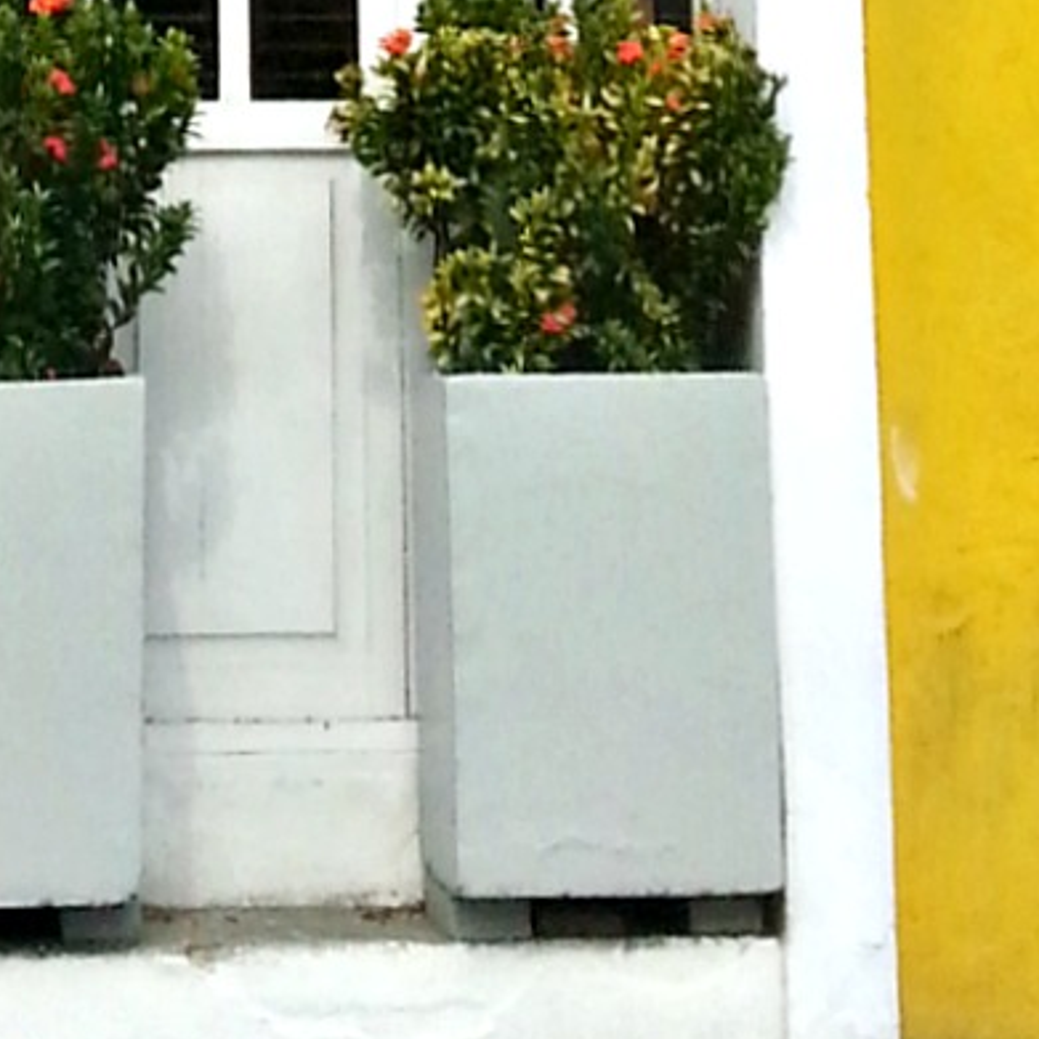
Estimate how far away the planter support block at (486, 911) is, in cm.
463.7
